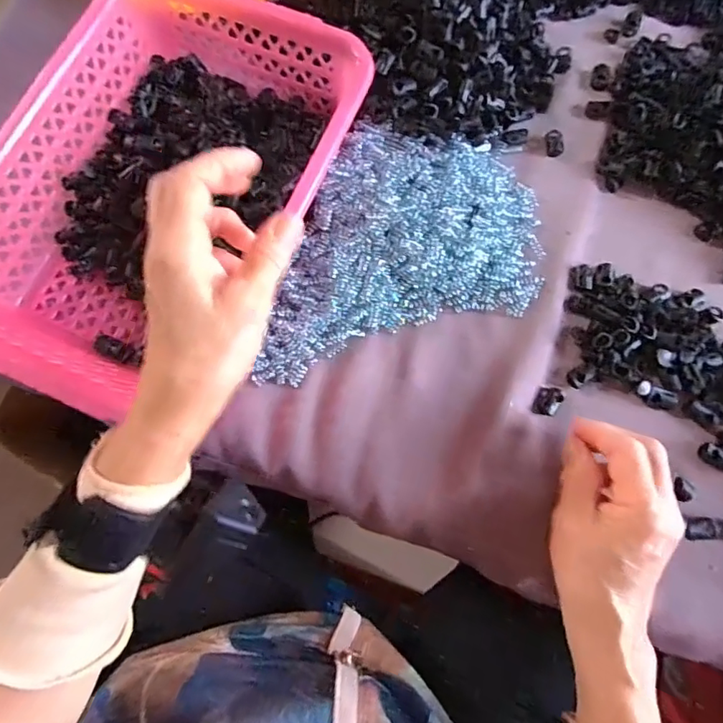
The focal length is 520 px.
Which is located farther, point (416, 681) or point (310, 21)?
point (416, 681)

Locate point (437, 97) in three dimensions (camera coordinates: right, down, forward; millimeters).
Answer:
(59, -205, 383)

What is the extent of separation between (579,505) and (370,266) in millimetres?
208

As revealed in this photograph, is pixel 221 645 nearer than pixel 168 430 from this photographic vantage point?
No

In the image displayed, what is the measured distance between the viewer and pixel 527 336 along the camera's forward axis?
1.246ft

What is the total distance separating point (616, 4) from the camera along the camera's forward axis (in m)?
0.437

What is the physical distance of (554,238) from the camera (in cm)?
39.7

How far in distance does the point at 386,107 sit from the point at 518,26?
0.144 meters

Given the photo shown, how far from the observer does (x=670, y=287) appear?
390mm

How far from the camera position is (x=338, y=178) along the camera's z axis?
1.284ft

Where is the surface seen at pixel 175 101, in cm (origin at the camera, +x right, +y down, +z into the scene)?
(-15.1, -21.2, 40.0)

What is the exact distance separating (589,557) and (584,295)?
0.187 meters

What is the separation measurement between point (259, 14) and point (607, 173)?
297mm

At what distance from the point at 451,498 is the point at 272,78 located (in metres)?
0.354

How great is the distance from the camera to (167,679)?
13.60 inches

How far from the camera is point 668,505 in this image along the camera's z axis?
30.4 centimetres

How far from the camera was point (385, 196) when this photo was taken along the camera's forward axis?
384mm

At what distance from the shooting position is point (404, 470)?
369 mm

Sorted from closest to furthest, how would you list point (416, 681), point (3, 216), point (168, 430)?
point (168, 430) < point (3, 216) < point (416, 681)

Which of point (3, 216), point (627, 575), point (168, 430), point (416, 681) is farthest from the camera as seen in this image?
point (416, 681)

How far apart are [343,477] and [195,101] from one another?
314 mm

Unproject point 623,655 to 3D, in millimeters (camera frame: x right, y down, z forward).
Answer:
(140, 155, 292)

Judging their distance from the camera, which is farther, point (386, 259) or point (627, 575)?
point (386, 259)
